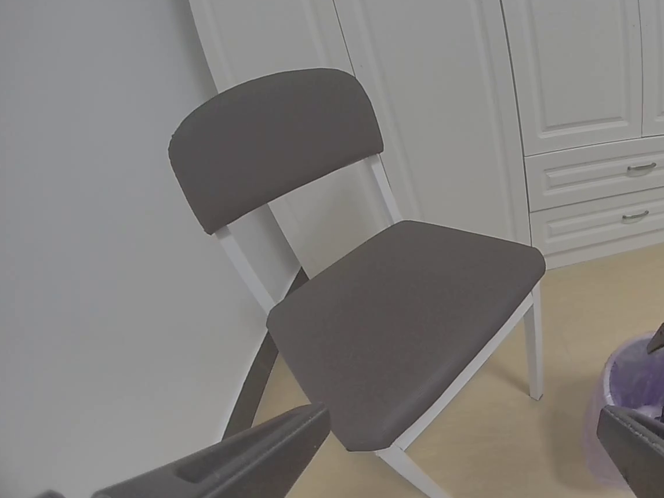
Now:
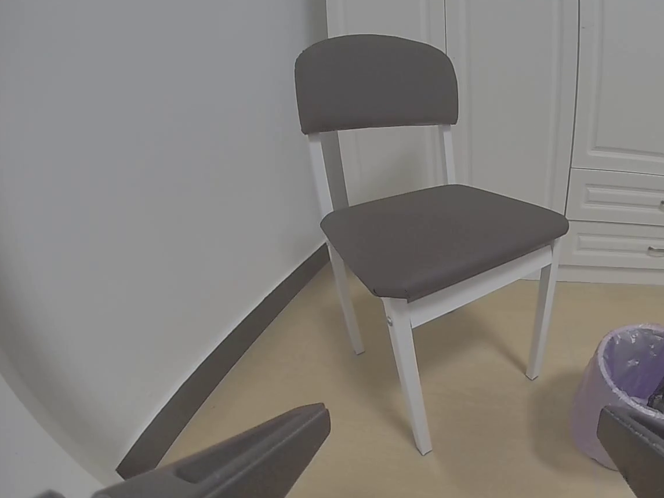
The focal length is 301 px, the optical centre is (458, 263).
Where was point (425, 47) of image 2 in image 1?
[325, 73]
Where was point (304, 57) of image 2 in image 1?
[178, 139]
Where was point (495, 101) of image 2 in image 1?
[422, 104]
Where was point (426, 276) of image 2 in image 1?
[400, 413]
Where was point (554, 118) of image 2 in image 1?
[493, 107]
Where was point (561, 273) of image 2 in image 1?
hidden
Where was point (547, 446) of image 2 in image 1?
[570, 469]
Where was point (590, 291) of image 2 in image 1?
[571, 275]
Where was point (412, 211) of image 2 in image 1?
[361, 288]
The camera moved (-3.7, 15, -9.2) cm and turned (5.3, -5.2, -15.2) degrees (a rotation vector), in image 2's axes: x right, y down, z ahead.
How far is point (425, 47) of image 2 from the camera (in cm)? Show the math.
Same point in image 1: (325, 73)
Lens distortion: too large to triangulate
Depth ≈ 62.0 cm
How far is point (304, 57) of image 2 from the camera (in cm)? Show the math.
Same point in image 1: (178, 139)
Lens distortion: too large to triangulate
Depth ≈ 47.7 cm
